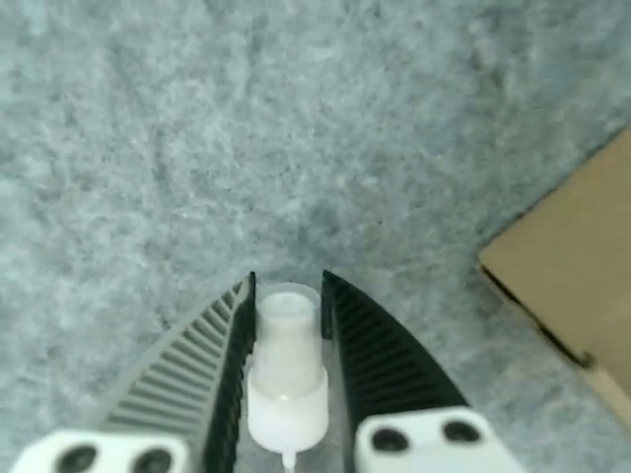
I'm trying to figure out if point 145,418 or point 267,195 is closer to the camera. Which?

point 145,418

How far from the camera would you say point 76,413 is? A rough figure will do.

around 16 centimetres

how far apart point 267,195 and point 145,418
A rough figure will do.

around 7 centimetres

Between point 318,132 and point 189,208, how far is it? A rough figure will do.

around 4 centimetres

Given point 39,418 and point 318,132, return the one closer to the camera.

point 318,132

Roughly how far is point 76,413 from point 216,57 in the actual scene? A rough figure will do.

around 13 centimetres

